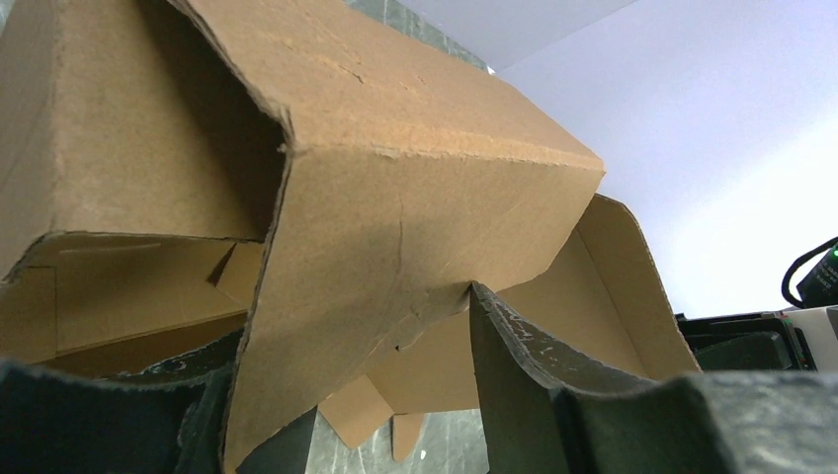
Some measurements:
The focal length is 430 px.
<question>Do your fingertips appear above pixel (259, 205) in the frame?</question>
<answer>No.</answer>
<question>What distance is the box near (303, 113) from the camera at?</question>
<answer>Estimated at 6.1 centimeters.</answer>
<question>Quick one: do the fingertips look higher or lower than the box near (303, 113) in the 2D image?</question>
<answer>The fingertips are lower in the 2D image.</answer>
